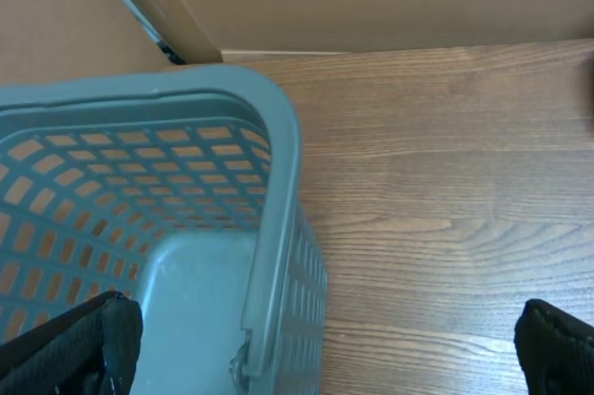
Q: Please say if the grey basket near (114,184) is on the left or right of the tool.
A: left
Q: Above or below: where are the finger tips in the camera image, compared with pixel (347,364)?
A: above
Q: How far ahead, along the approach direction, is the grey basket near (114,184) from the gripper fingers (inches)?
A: roughly 10.8 inches
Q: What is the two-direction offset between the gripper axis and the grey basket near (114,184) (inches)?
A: left: 8.1 inches, then down: 4.2 inches
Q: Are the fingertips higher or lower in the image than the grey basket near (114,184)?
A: lower
